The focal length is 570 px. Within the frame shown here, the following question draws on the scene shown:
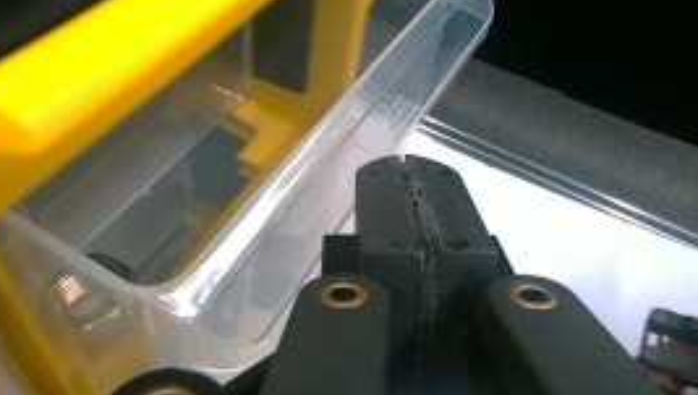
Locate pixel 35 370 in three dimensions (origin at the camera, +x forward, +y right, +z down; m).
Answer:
(0.122, -0.066, 0.036)

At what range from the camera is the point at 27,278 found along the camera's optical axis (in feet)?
0.260

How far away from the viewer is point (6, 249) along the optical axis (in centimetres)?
7.2

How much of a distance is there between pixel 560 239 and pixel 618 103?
1092 mm

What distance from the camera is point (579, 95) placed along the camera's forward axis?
143.4 cm

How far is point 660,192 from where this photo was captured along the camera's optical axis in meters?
1.378

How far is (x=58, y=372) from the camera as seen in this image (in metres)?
0.118

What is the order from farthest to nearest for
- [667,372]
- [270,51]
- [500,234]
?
[500,234], [667,372], [270,51]

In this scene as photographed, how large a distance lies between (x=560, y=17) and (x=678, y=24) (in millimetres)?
242

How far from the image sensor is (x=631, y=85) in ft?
4.411

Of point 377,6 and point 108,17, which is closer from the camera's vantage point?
point 108,17

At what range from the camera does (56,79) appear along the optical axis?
0.084 meters

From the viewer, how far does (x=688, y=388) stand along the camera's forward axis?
0.305m

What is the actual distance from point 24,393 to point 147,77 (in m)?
0.080

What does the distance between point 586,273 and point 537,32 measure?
1037mm

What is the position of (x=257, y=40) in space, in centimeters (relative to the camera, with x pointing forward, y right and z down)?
(20.0, -3.3, -5.6)

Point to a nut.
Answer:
(71, 286)

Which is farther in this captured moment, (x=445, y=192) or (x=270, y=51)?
(x=270, y=51)
